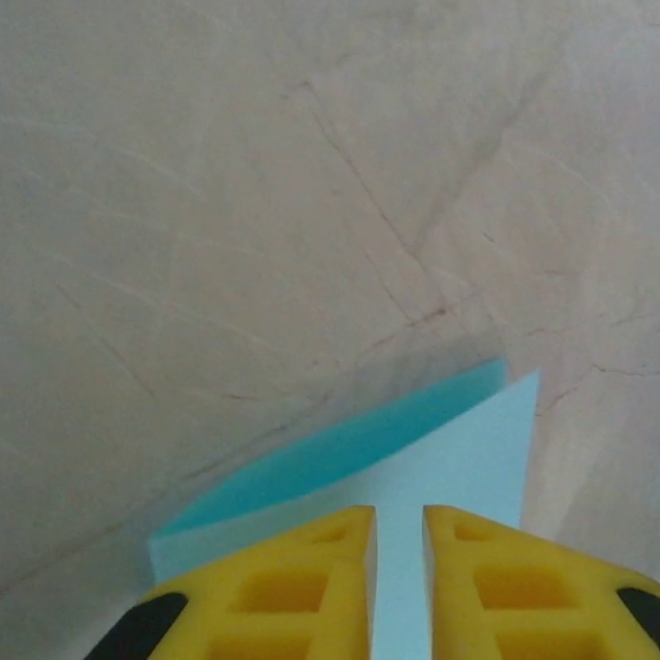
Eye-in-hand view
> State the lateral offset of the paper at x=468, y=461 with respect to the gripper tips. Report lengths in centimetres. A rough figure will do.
Just about 2 cm right.
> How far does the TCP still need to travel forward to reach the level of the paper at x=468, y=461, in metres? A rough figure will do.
0.05 m forward.
